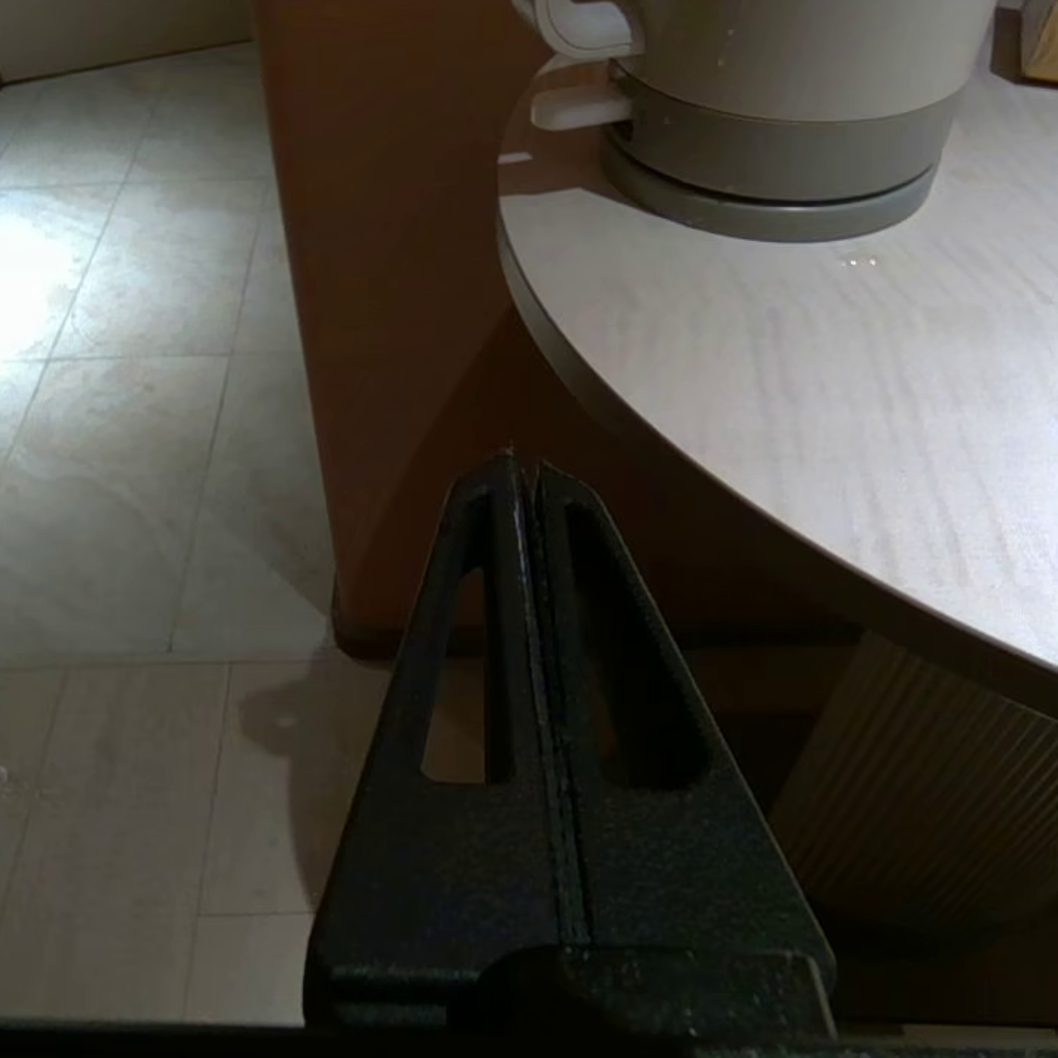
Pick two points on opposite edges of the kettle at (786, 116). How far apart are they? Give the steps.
Real span ≈ 15.5 cm
Edge pixels: (534, 116), (952, 116)
Apparent span = 952 - 534 = 418 px
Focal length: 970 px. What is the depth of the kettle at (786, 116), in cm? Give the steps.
Depth = focal length × real span / apparent span = 970 × 15.5 / 418 = 36.0 cm
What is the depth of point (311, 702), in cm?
105.0
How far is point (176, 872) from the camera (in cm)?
92.9
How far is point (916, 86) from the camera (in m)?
0.34
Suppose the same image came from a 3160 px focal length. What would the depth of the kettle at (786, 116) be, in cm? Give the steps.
Depth = focal length × real span / apparent span = 3160 × 15.5 / 418 = 117.2 cm
